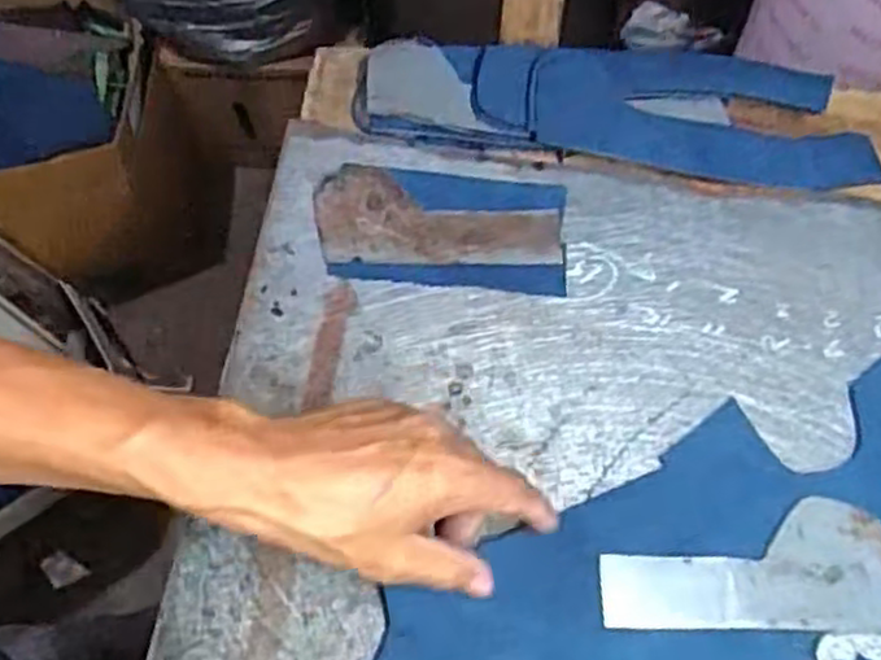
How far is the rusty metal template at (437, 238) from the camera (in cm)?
51.5
